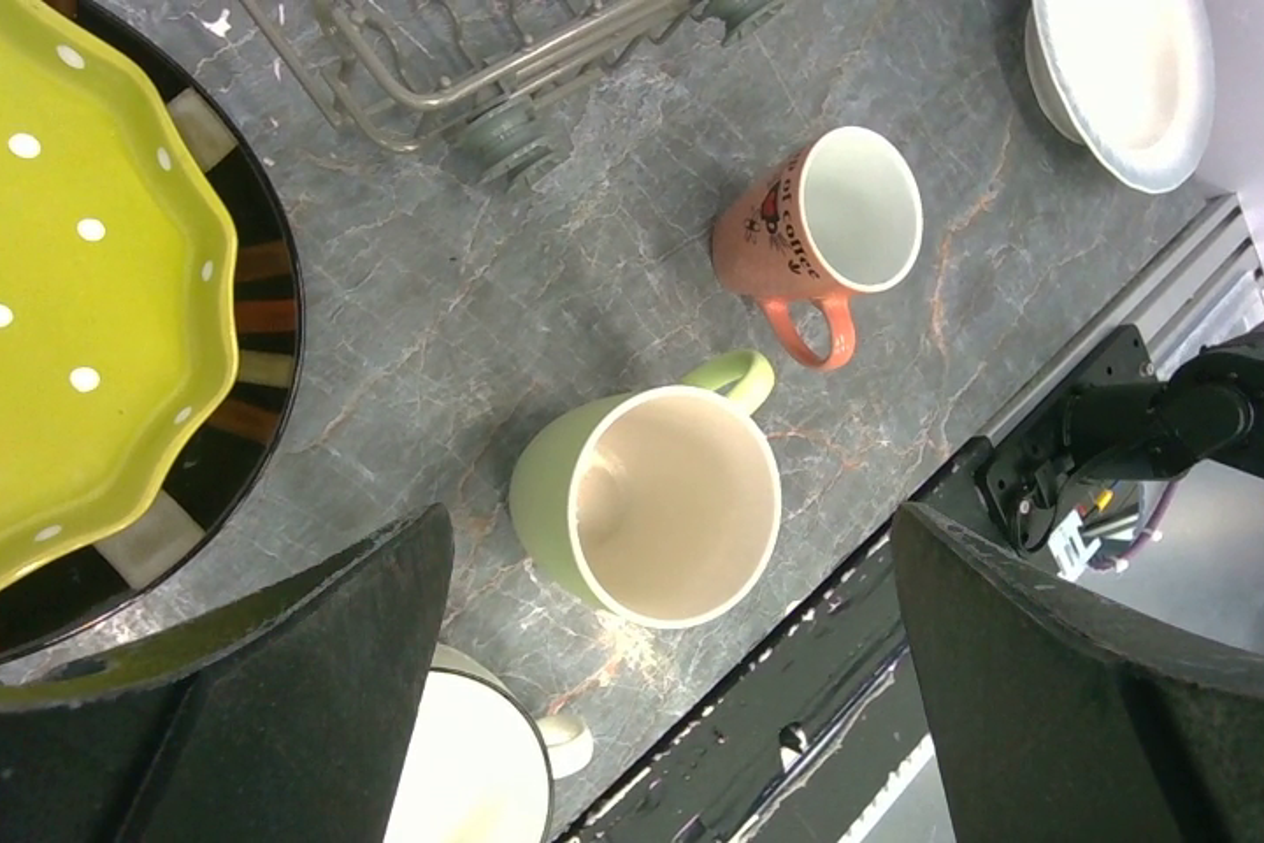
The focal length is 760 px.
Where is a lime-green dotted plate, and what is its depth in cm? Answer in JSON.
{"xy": [28, 299], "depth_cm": 23.1}
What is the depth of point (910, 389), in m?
0.448
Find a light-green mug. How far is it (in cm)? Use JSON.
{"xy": [669, 501], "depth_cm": 32.0}
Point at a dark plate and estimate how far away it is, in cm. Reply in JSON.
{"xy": [223, 457], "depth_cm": 25.8}
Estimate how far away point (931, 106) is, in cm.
46.5
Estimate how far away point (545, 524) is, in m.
0.264
